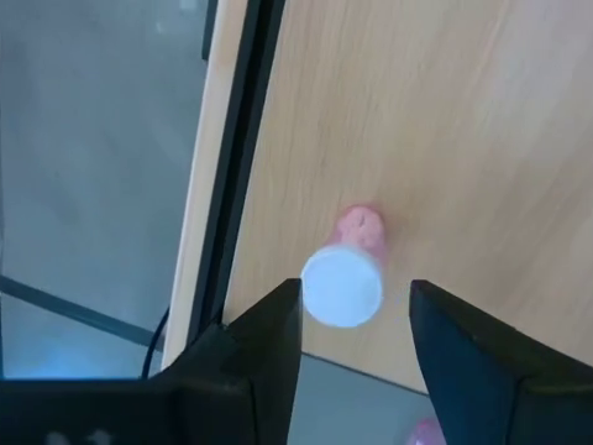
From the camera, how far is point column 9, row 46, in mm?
1159 mm
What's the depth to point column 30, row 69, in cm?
116.5 cm
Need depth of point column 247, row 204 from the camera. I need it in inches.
7.4 in
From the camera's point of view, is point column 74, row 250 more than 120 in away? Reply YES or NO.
NO
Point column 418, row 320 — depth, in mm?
96 mm
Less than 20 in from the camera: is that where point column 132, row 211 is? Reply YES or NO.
NO
